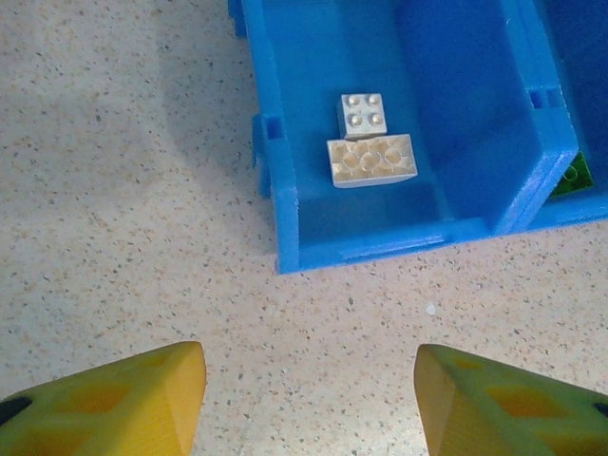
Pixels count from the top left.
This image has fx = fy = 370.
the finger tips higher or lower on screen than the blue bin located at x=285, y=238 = lower
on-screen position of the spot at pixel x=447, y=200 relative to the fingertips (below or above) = above
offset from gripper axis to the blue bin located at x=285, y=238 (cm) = left: 1.3, down: 2.1
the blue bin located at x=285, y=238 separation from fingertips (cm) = 10.7
